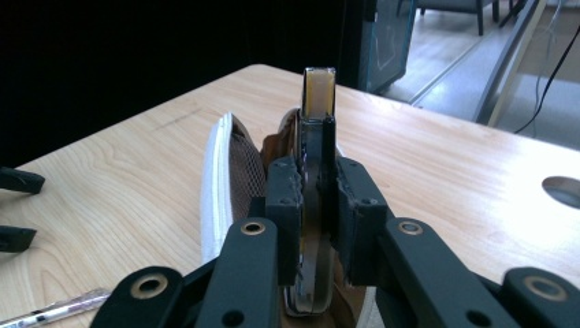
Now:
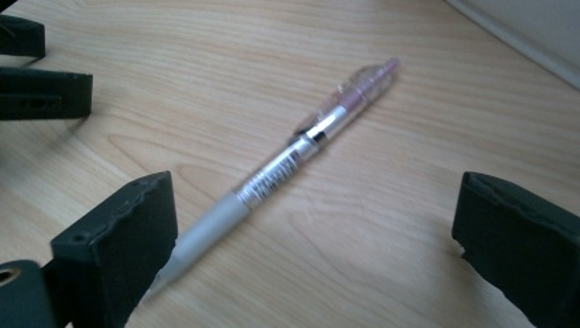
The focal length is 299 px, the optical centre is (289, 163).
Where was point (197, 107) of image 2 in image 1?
[96, 267]
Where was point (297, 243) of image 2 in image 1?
out of view
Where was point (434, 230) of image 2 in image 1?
out of view
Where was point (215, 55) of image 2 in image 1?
[128, 233]
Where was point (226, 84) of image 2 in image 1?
[120, 256]
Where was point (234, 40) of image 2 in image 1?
[144, 226]
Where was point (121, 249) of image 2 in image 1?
on the gripper
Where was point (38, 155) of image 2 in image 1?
[0, 269]
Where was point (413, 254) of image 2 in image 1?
out of view
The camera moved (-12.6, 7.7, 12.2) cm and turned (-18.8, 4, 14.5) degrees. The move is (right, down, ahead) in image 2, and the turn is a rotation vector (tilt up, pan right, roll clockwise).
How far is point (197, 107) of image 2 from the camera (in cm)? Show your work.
In image 1: (96, 267)
Lens distortion: small
Without the rotation = (96, 267) rotated by (18.8, -4, -14.5) degrees = (102, 213)
Parallax in y = 213 - 107 = 106 px
Pixels from centre = 213 - 163 = 50 px
Depth = (focal length · move down - pixels from centre · move ahead) / parallax = (299 · 7.7 - 50 · 12.2) / 106 = (2302.3 - 610) / 106 = 1692.3 / 106 = 16.0 cm
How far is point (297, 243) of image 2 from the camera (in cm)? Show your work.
In image 1: out of view, so can't triangulate
Depth by eye ≈ 11.0 cm
